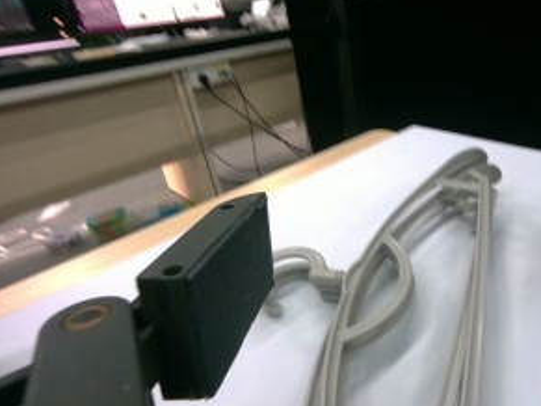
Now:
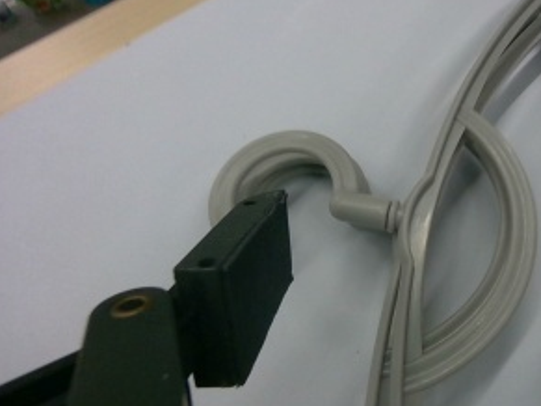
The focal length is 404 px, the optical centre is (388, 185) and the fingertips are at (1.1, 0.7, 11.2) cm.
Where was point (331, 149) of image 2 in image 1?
[310, 251]
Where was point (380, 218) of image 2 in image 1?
[332, 280]
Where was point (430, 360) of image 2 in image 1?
[353, 329]
